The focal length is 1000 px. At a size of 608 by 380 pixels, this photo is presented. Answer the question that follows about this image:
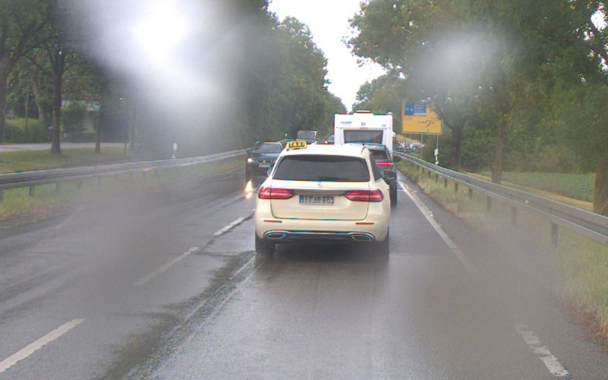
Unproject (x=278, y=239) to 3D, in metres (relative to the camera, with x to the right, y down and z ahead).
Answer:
(-0.32, 0.60, 12.87)

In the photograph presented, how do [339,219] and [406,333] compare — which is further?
[339,219]

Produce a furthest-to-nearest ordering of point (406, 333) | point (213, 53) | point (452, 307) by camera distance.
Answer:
1. point (213, 53)
2. point (452, 307)
3. point (406, 333)

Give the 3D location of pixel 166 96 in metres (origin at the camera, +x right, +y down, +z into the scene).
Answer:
(-7.28, -4.78, 54.17)

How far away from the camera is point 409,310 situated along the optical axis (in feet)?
30.1

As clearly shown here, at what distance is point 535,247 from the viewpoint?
1376 centimetres

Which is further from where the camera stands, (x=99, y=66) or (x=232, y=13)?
(x=232, y=13)

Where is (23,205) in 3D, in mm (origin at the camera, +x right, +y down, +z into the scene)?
(-5675, 291, 21106)

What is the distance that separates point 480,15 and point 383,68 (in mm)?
38265

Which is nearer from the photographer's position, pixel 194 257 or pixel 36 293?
pixel 36 293

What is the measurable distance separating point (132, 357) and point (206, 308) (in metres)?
1.99

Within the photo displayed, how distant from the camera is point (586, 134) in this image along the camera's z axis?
20491 millimetres

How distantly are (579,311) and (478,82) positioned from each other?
107ft

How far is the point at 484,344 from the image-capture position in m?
7.76

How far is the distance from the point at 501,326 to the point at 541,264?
142 inches

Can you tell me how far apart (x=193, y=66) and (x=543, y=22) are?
31.0 metres

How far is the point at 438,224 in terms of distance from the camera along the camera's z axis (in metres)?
19.1

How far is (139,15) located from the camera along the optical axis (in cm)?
4365

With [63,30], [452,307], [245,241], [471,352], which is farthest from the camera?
[63,30]

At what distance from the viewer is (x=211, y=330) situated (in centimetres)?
813

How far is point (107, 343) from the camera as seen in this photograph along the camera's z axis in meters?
7.65

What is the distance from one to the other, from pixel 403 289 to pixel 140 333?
3.34 metres

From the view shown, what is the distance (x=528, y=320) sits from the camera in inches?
346
